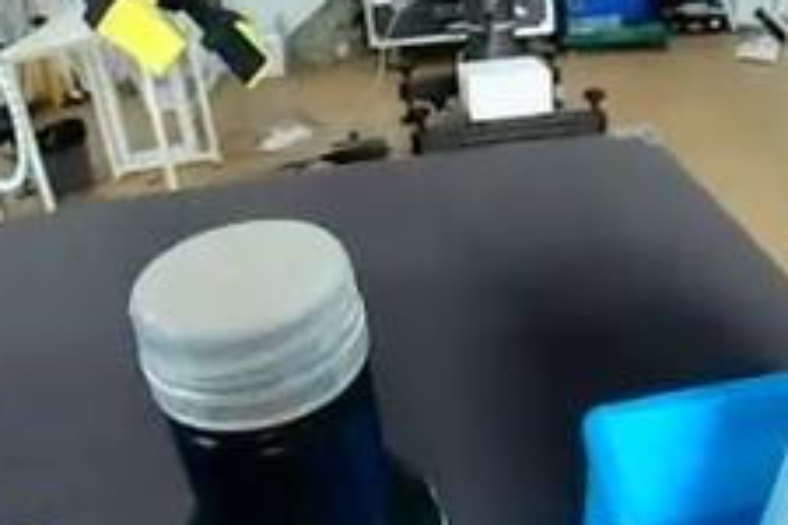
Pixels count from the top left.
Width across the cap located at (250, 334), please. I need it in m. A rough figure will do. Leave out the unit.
0.04

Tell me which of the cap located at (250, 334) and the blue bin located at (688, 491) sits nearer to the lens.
cap

